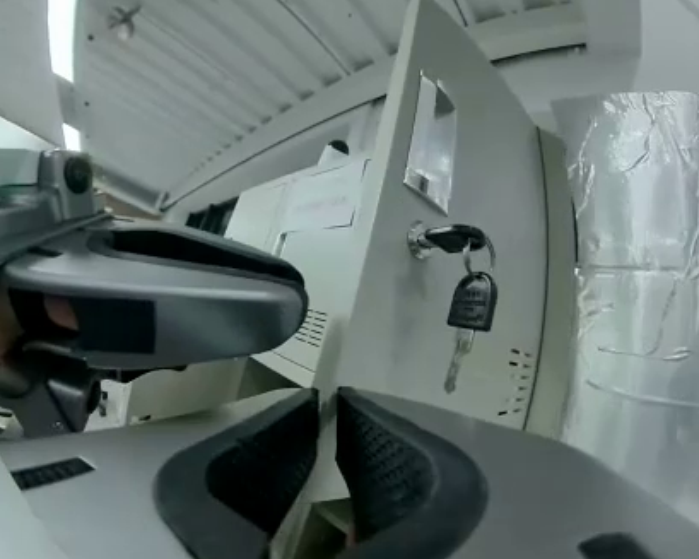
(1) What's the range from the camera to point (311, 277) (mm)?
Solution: 505 millimeters
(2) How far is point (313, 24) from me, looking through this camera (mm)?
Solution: 1041 millimeters
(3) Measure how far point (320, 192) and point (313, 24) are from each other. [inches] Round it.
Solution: 51 inches
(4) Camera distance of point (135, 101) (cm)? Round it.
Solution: 171 centimeters
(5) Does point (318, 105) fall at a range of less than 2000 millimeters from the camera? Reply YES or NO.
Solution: YES
